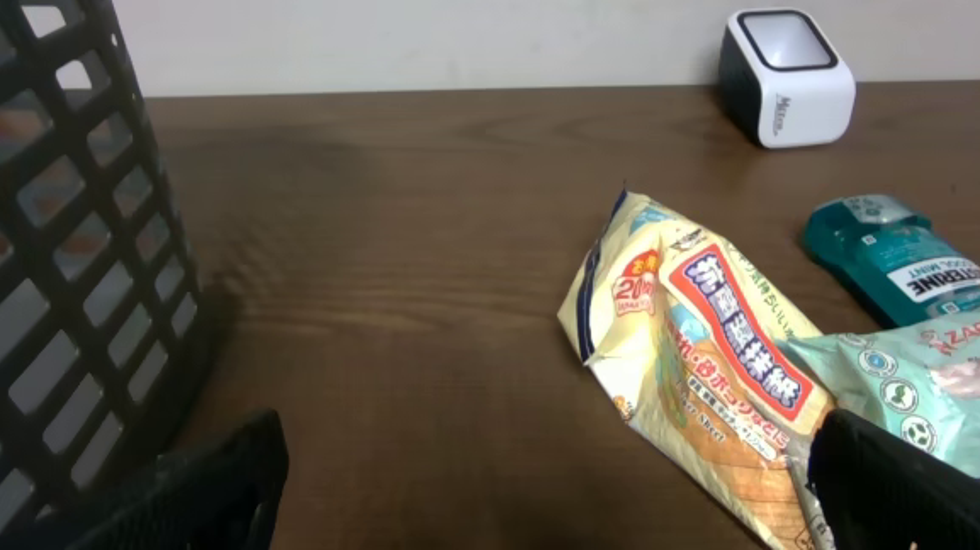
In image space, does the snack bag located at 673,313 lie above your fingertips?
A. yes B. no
A
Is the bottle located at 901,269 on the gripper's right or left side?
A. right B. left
A
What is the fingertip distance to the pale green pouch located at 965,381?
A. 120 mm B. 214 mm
B
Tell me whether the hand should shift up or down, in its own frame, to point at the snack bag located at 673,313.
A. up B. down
B
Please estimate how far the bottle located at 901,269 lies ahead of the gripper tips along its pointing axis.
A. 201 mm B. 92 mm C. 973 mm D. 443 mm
A
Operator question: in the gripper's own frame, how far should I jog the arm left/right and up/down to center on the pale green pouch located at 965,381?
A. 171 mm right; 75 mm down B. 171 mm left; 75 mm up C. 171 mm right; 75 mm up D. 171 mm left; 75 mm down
A
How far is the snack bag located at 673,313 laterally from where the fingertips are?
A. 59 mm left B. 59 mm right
B
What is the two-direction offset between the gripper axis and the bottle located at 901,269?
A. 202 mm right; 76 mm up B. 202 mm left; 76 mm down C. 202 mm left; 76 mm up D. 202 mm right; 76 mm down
D
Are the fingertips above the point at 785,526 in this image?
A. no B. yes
B
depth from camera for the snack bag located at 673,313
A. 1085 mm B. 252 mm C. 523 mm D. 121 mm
B
